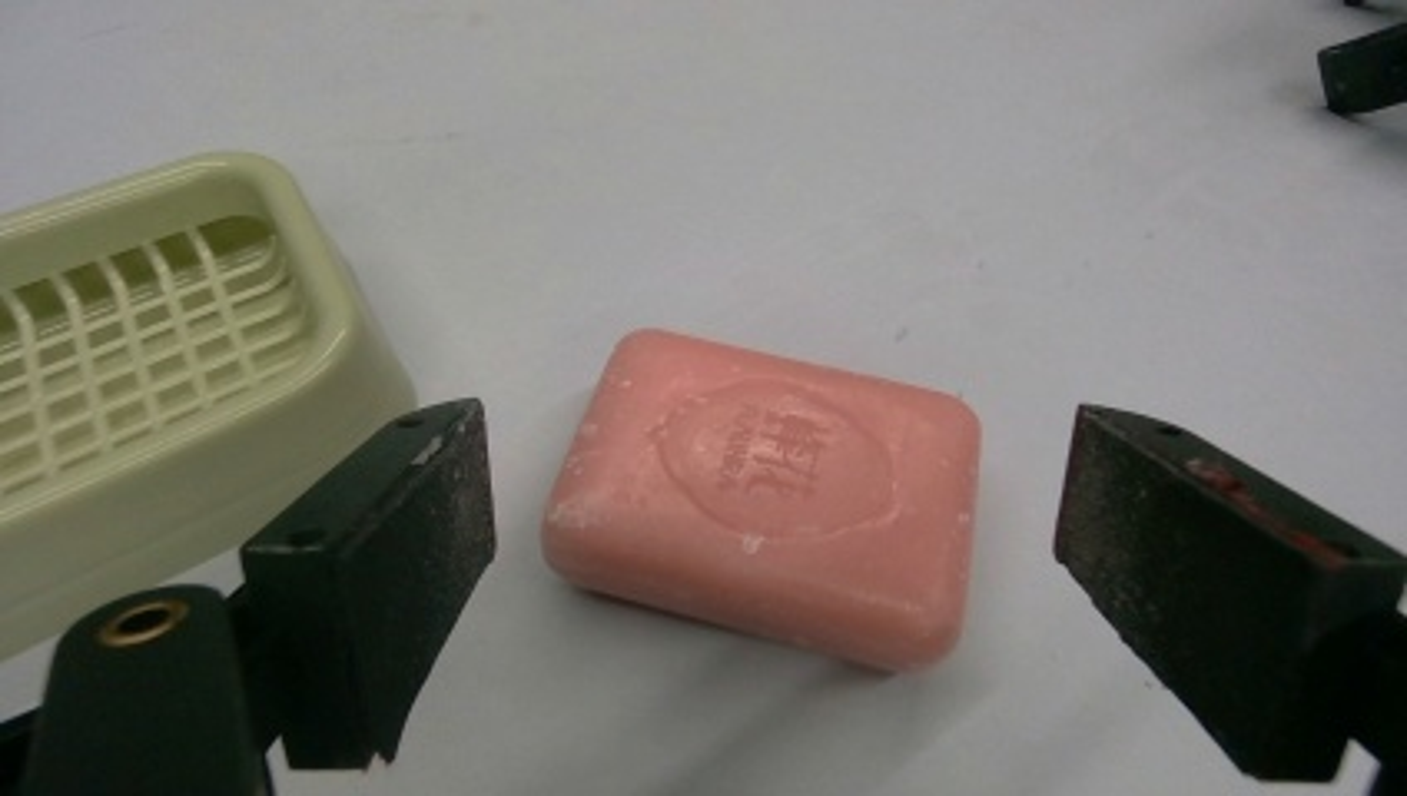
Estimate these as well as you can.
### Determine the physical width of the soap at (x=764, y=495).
about 5.2 cm

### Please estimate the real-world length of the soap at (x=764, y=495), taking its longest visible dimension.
about 7.4 cm

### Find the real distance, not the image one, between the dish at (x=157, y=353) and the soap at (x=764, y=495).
about 13.9 cm

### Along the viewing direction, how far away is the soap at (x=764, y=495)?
about 12.8 cm

